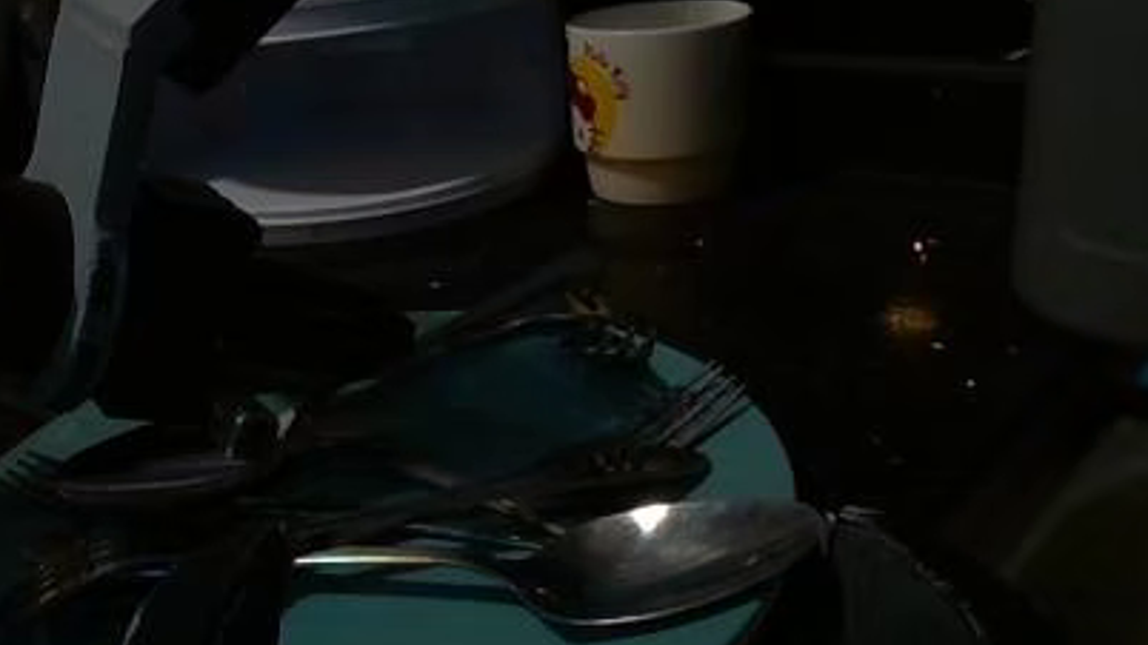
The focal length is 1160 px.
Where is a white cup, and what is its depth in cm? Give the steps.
Location: (655, 67)
Edges: (572, 102), (743, 102)
Size in pixels = 743 − 572 = 171 px
Physical size ≈ 7.8 cm
Distance = focal length × physical size ÷ size in pixels = 1160 × 7.8 ÷ 171 = 52.9 cm
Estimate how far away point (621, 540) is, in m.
0.256
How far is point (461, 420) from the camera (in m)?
0.339
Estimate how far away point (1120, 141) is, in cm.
34.5
